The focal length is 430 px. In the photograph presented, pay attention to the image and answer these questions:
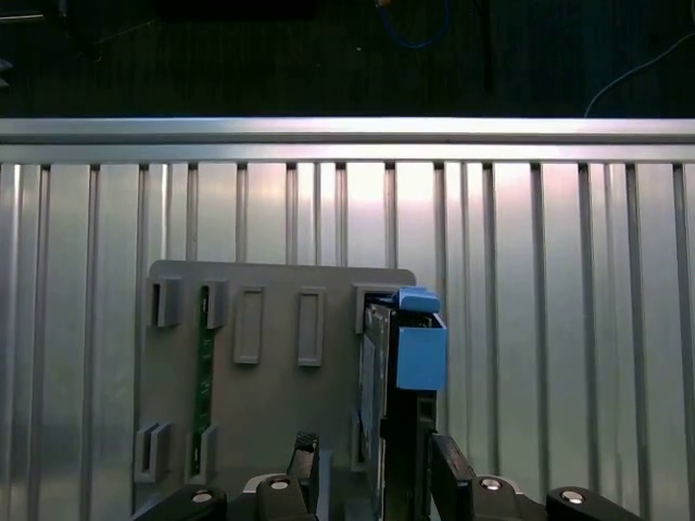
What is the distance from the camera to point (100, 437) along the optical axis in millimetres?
330

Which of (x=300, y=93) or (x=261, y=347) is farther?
(x=300, y=93)

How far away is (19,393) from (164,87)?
1060 millimetres

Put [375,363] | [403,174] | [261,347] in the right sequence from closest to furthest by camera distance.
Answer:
[375,363]
[261,347]
[403,174]

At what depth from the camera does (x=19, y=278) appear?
1.102 feet

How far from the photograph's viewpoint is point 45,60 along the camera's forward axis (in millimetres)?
1177

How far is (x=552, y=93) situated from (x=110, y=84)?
48.35 inches

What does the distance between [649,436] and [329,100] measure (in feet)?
3.492

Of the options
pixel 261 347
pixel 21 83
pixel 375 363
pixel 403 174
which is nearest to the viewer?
pixel 375 363

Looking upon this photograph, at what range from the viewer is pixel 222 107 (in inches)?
46.16

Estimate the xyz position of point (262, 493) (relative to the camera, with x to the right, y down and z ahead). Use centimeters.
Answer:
(-2.1, 5.5, 10.3)

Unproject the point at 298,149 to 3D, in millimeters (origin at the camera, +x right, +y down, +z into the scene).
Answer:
(-40, -94, 345)

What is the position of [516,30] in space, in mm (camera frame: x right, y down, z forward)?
(474, -662, 1197)

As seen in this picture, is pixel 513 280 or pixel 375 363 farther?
pixel 513 280

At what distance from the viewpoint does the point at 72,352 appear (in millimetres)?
333

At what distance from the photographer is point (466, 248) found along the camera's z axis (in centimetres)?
34.6

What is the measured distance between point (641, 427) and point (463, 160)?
0.849 ft

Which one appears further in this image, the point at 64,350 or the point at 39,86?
the point at 39,86

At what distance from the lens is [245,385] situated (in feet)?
1.070

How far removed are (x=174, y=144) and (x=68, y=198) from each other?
0.309ft

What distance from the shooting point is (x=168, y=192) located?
0.343 meters

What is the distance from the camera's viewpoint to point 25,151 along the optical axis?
0.340 metres

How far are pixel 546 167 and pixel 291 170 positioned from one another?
20.9 cm
